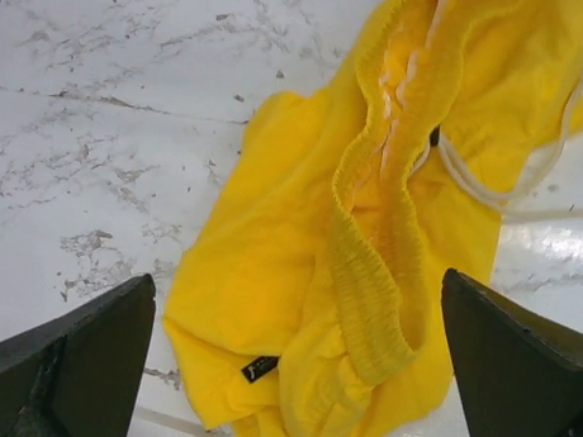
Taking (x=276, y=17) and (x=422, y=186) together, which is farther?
(x=276, y=17)

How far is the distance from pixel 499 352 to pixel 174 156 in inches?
16.78

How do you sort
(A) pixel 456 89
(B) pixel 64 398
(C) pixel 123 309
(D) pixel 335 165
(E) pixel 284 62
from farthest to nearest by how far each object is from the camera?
(E) pixel 284 62 > (D) pixel 335 165 > (A) pixel 456 89 > (C) pixel 123 309 > (B) pixel 64 398

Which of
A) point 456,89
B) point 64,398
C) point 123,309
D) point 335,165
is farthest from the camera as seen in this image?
point 335,165

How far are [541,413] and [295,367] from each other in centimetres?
26.7

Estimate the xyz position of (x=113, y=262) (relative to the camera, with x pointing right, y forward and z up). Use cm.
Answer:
(-17.1, 48.1, -4.3)

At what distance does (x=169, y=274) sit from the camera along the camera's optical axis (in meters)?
0.460

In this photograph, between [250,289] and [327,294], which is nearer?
[327,294]

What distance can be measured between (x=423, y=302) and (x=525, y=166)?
0.150 metres

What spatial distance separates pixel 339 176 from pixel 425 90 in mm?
105

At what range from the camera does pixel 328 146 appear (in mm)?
386

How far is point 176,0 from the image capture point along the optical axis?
538 millimetres

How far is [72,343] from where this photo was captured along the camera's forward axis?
0.097 meters

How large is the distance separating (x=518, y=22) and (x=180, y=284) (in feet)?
1.099

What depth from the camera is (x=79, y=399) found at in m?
0.100

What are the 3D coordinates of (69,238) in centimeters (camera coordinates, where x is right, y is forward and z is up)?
(-22.4, 50.3, -2.1)

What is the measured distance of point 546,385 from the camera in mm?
85

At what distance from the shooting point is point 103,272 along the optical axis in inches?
18.96

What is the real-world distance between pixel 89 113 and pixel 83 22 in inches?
4.75

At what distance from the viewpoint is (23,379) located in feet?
0.265

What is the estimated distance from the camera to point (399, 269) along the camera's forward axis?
341mm

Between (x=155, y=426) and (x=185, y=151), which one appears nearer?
(x=155, y=426)

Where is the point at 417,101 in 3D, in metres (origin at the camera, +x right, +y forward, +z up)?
(0.098, 0.386, 0.091)
